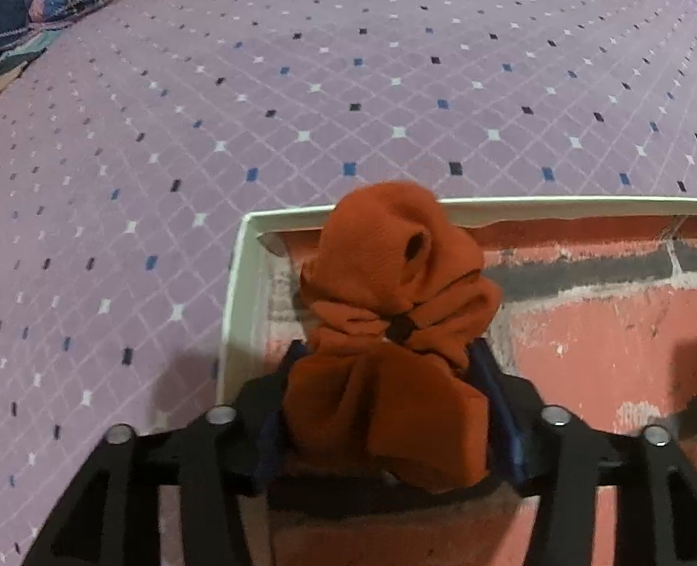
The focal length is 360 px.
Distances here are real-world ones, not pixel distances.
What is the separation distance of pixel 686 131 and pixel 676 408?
213 millimetres

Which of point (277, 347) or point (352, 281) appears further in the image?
point (277, 347)

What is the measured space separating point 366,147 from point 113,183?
174 mm

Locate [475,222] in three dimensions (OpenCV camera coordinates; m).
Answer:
(0.049, -0.023, 0.135)

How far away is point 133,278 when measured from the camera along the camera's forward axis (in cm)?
17.1

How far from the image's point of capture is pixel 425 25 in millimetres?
240

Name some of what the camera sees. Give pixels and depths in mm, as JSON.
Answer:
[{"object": "purple bed", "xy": [325, 98], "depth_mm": 207}]

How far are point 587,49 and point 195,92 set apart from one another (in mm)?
332

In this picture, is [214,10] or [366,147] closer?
[366,147]

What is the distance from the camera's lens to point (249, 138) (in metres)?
0.20

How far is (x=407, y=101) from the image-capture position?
19.7 cm

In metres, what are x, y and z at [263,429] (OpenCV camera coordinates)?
(-0.020, 0.034, 0.078)

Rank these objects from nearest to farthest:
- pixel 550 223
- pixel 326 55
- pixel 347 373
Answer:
pixel 347 373, pixel 550 223, pixel 326 55

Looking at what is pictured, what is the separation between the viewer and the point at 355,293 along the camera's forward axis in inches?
3.82

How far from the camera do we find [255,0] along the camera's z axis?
1.020ft

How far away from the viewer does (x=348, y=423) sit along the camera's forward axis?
0.08 m

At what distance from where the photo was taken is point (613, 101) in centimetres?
18.6

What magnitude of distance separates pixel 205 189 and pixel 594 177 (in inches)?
8.58
